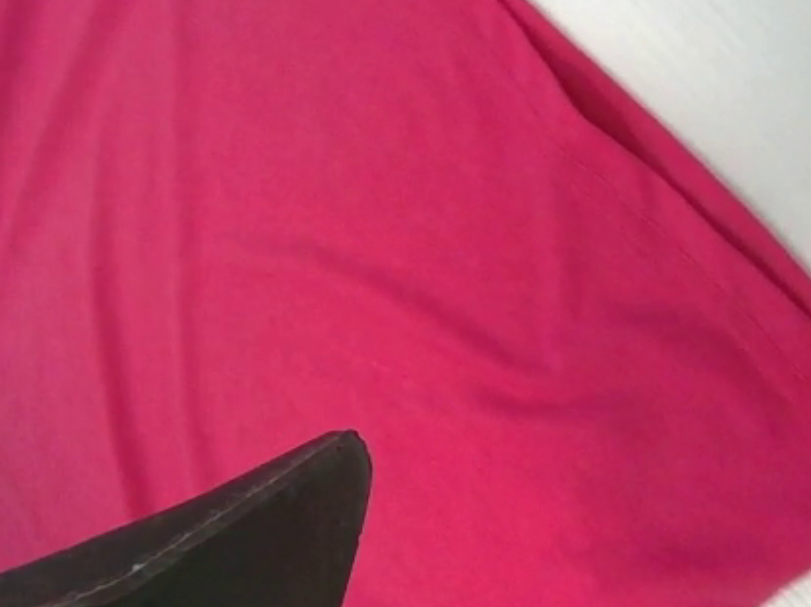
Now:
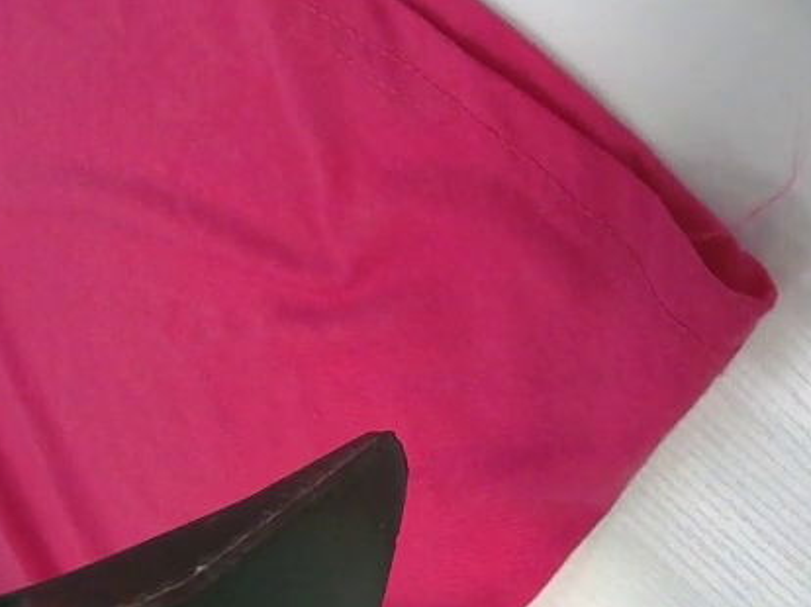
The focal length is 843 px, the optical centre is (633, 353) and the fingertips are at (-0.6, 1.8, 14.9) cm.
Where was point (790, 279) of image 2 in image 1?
out of view
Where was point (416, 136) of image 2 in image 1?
[652, 282]
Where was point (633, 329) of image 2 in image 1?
out of view
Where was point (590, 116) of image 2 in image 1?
out of view
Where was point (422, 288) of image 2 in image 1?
[625, 403]
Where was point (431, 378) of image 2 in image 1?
[615, 479]
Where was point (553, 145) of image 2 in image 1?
[776, 315]
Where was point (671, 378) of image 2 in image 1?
out of view
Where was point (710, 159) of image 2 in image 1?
out of view
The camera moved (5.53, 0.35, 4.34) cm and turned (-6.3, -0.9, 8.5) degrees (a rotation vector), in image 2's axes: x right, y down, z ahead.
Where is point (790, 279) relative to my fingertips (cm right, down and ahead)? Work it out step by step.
Same point in image 1: out of view, so can't triangulate
Estimated depth ≈ 16.8 cm
Right of the camera = (x - centre x) × depth / focal length = (790 - 633) × 16.8 / 843 = 3.1 cm
Down from the camera = (y - centre y) × depth / focal length = (279 - 353) × 16.8 / 843 = -1.5 cm
Offset = (right, down, depth) - fingertips = (3.1, -1.5, 16.8) - (-0.6, 1.8, 14.9) = (3.7, -3.3, 1.9) cm
Would the fingertips close on that exact spot? no
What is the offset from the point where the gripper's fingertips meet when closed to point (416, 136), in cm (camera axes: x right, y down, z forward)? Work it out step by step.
Same point in image 1: (652, 282)
Lens distortion: small
Without the rotation = (652, 282) rotated by (6.3, 0.9, -8.5) degrees = (648, 185)
Parallax in x = 648 - 416 = 232 px
Pixels from centre = 648 - 633 = 15 px
Depth = (focal length × move right - pixels from centre × move ahead) / parallax = (843 × 5.53 - 15 × 4.34) / 232 = (4661.79 - 65.1) / 232 = 4596.69 / 232 = 19.8 cm
Right of the camera = (x - centre x) × depth / focal length = (416 - 633) × 19.8 / 843 = -5.1 cm
Down from the camera = (y - centre y) × depth / focal length = (136 - 353) × 19.8 / 843 = -5.1 cm
Offset = (right, down, depth) - fingertips = (-5.1, -5.1, 19.8) - (-0.6, 1.8, 14.9) = (-4.5, -6.9, 4.9) cm
Would the fingertips close on that exact spot? no
